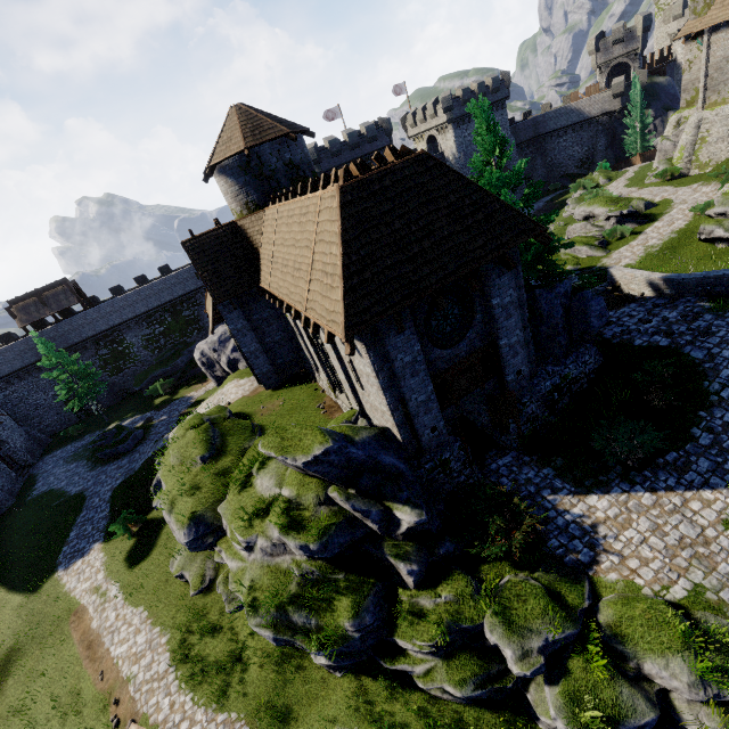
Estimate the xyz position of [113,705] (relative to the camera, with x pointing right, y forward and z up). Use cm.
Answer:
(-966, 1402, -1312)

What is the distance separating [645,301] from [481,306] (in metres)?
10.3

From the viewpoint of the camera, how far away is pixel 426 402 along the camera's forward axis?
11.5 m

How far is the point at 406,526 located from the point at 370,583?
2012 millimetres

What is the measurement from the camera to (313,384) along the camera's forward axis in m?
20.6

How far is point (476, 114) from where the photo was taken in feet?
43.0

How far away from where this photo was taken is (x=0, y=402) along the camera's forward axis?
3978cm

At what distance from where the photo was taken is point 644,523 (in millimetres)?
10680

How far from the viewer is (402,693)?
10.8m

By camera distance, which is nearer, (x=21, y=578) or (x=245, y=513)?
(x=245, y=513)

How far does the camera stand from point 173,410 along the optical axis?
34.9 meters

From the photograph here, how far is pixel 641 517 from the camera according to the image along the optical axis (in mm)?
10805

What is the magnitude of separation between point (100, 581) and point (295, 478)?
15460 millimetres

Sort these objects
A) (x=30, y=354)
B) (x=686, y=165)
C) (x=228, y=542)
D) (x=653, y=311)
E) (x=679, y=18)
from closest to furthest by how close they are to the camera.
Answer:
(x=228, y=542) < (x=653, y=311) < (x=686, y=165) < (x=30, y=354) < (x=679, y=18)

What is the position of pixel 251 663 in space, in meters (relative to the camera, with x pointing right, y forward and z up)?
(-3.96, 12.74, -10.45)

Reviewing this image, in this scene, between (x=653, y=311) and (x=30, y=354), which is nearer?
(x=653, y=311)

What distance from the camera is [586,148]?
54.2 metres

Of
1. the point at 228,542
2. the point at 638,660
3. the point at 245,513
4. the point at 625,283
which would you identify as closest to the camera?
the point at 638,660

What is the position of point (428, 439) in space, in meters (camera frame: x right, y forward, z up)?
(2.13, 12.04, -2.46)

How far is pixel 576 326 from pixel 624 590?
8.73 metres

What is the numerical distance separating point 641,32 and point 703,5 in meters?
23.5

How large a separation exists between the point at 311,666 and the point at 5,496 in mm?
33365

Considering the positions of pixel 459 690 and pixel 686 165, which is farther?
pixel 686 165
